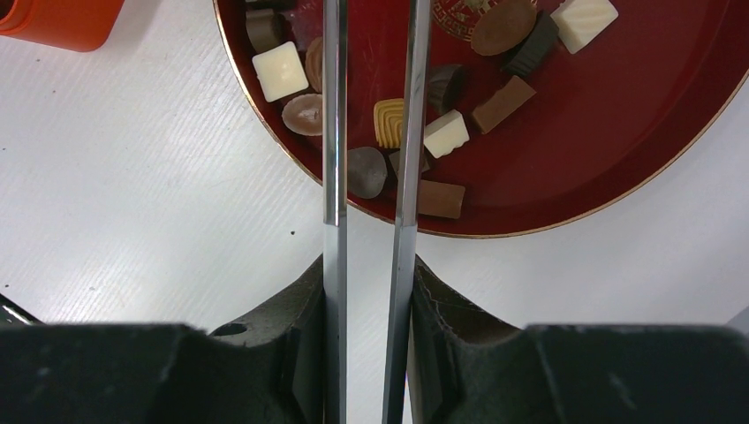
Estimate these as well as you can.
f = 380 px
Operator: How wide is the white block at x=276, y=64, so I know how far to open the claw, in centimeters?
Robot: Best guess: 2.6 centimeters.
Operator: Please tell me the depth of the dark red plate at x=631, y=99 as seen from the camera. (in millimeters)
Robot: It's roughly 232 millimeters from the lens.
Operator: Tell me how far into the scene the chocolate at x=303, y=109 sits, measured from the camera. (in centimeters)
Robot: 22.7 centimeters.
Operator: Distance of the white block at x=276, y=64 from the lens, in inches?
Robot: The white block at x=276, y=64 sits about 8.7 inches away.
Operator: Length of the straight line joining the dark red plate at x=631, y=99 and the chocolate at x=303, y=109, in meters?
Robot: Somewhere around 0.200 meters.
